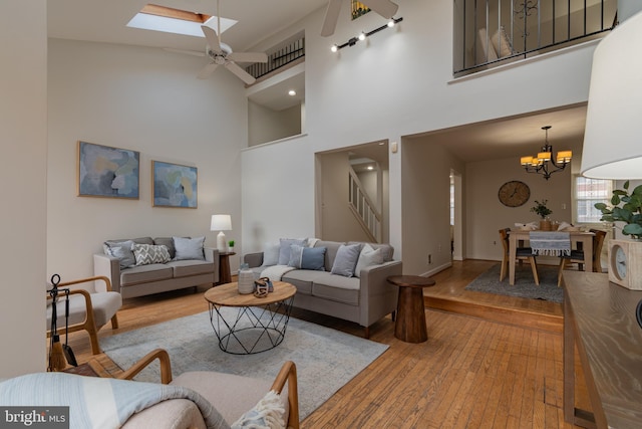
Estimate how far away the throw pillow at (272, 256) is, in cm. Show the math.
Endpoints: (272, 243), (270, 266)
Actual size ≈ 33.3 cm
Size in the image = √((272 - 270)² + (266 - 243)²) = 23 px
Focal length ≈ 280 px
Distance from the camera = focal length × actual size / size in the image = 280 × 33.3 / 23 = 405.4 cm
